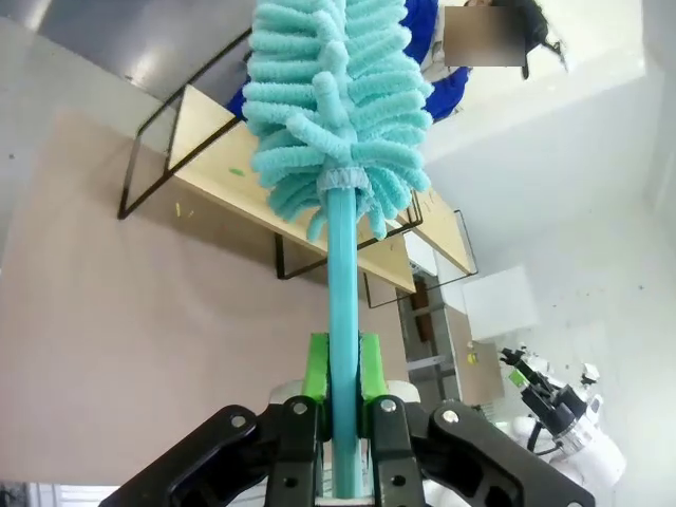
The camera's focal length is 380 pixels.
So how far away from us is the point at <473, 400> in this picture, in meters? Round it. about 2.10 meters
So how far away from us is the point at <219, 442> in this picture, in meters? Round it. about 0.09 meters
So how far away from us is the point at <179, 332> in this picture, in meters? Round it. about 0.61 meters
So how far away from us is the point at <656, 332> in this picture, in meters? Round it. about 2.51 meters
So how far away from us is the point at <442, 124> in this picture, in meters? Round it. about 2.24 meters
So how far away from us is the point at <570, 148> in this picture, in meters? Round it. about 2.17 meters
